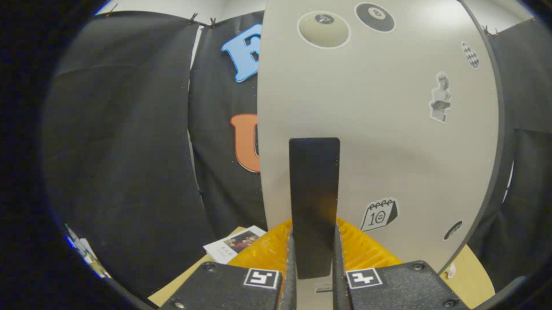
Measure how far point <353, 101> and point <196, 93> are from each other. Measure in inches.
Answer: 40 inches
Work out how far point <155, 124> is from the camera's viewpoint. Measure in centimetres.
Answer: 81 centimetres
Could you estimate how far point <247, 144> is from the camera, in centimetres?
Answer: 85 centimetres
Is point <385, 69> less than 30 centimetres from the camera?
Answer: yes
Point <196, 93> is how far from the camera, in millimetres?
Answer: 934 millimetres
